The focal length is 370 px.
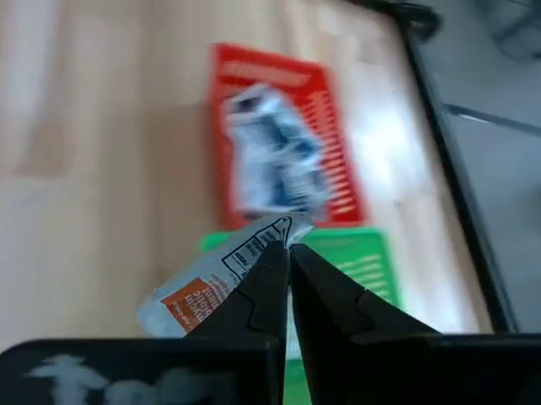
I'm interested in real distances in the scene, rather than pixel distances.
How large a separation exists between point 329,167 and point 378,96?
7.30 inches

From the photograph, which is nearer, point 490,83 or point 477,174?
point 477,174

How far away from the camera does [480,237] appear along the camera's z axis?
419 millimetres

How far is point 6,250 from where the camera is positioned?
0.722 feet

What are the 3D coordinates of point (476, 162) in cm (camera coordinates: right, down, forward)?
(124.1, -24.2, 224.0)

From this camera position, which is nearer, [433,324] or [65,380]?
[65,380]

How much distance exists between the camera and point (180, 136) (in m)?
0.305

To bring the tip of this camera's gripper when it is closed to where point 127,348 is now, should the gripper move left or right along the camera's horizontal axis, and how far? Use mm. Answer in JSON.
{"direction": "left", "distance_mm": 21}

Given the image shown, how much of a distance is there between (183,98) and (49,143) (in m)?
0.115

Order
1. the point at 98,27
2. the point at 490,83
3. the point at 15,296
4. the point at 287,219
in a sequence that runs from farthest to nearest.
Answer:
the point at 490,83 > the point at 98,27 > the point at 15,296 > the point at 287,219

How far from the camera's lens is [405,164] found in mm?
429

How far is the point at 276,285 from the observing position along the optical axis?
7.7 cm

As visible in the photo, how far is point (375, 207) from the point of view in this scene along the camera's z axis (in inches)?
15.05

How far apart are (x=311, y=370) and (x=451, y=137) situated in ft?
1.507

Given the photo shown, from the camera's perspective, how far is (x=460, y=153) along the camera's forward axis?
46.7 cm

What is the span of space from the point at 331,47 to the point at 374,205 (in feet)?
0.668

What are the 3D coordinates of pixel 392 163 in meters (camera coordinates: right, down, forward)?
(0.138, -0.044, 0.420)

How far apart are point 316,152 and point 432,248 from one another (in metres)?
0.195

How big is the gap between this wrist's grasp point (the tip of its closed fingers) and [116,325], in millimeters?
176

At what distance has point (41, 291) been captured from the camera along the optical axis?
0.221 metres

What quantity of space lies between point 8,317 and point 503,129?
9.572 feet

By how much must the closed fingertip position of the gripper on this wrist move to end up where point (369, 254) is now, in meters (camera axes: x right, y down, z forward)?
(0.073, 0.024, 0.193)

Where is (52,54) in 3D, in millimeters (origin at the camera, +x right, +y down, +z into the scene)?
(-169, -115, 278)

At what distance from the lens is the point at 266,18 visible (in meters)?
0.410

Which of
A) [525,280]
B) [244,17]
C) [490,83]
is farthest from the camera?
[490,83]

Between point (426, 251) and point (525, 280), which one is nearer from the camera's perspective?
point (426, 251)

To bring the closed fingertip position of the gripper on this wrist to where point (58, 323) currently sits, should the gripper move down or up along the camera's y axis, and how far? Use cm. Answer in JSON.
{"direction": "down", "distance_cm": 5.6}
